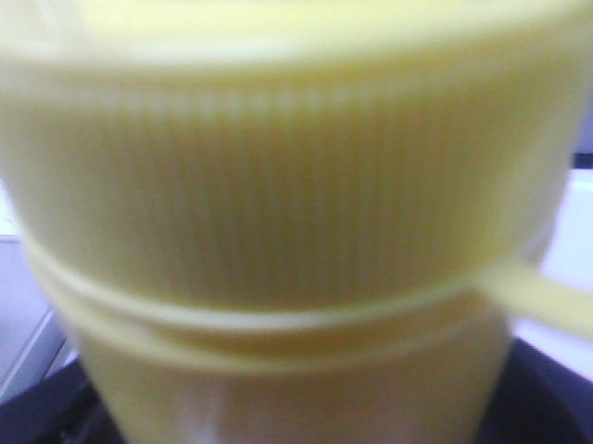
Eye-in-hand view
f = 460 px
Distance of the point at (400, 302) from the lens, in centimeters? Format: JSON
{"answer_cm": 14.2}
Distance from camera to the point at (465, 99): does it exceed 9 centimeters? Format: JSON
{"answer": true}
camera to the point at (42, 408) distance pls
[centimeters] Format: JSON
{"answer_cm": 7.2}
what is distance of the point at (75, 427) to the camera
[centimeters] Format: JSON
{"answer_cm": 7.3}
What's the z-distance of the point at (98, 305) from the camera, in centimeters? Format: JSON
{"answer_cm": 16.2}
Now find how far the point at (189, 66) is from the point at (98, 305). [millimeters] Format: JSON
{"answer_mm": 90}
